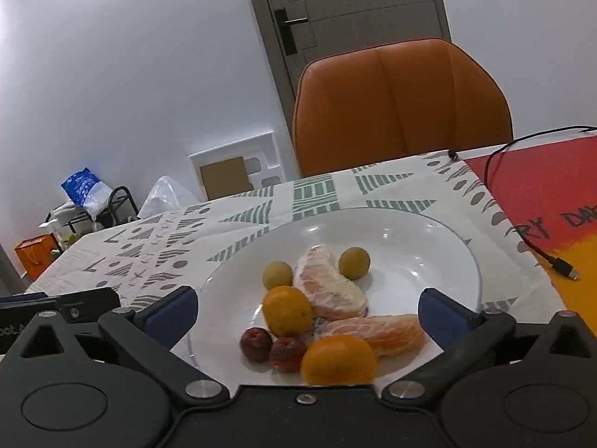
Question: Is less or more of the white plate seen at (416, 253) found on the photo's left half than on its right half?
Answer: less

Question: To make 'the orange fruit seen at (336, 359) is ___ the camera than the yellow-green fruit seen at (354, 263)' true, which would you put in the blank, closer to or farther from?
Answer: closer to

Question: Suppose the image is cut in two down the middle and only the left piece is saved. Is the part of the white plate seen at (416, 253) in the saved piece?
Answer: no

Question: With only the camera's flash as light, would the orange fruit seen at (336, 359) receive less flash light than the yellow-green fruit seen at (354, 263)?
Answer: no

